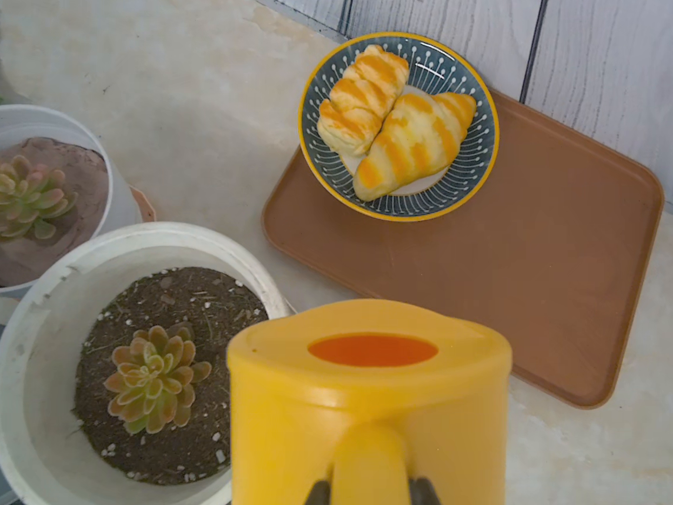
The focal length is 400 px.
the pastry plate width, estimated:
21 centimetres
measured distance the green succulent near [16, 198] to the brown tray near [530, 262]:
46 centimetres
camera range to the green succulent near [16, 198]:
30 centimetres
